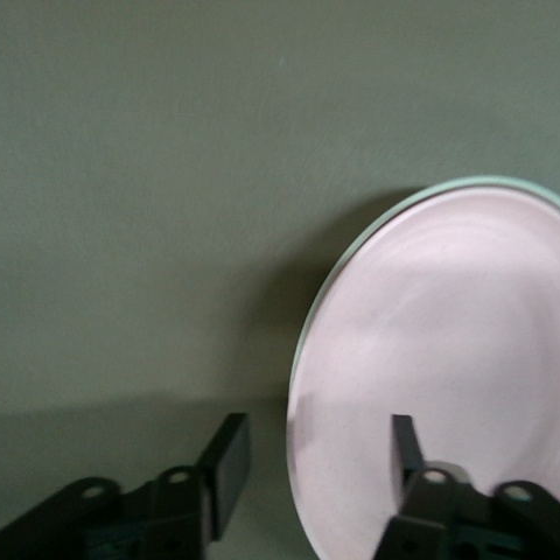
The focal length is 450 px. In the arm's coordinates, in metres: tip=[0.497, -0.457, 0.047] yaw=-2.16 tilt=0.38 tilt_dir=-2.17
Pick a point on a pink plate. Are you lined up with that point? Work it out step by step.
Pink plate: at (471, 315)
Spot straight below the gripper: (302, 434)
Gap right in the picture ~ 0.091 m
Gap up in the picture ~ 0.040 m
Picture right, in the arm's axes = (cos(yaw), sin(yaw)) = (cos(-2.16), sin(-2.16)) = (-0.556, -0.831)
Picture up, in the arm's axes = (-sin(yaw), cos(yaw)) = (0.831, -0.556)
Move = gap right * picture right + gap up * picture up = 0.091 * (-0.556, -0.831) + 0.040 * (0.831, -0.556) = (-0.017, -0.098) m
New position = tip + move = (0.497, -0.457) + (-0.017, -0.098) = (0.480, -0.555) m
Length of the move = sqrt((-0.017)**2 + (-0.098)**2) = 0.099 m
Lined up (within 0.02 m)? 0.099 >= 0.02, so no
